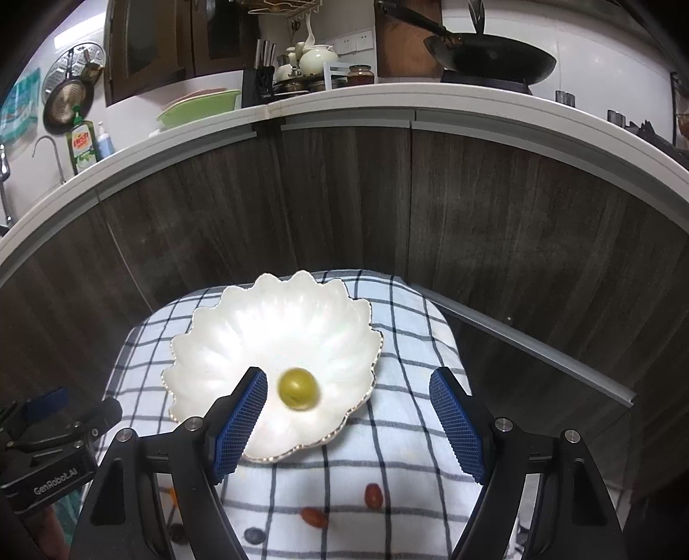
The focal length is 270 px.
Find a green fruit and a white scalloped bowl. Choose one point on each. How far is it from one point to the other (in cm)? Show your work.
Green fruit: at (297, 387), depth ≈ 28.0 cm
White scalloped bowl: at (276, 325), depth ≈ 40.2 cm
Difference in the image plane ≈ 7.9 cm
Depth difference = 40.2 − 28.0 = 12.2 cm
Total distance = √(difference in the image plane² + depth difference²) = √(7.9² + 12.2²) = 14.5 cm
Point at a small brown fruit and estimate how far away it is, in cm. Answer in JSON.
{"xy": [371, 496], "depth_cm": 20.5}
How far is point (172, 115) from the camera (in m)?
0.560
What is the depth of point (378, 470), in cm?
23.6
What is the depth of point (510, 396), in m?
0.495
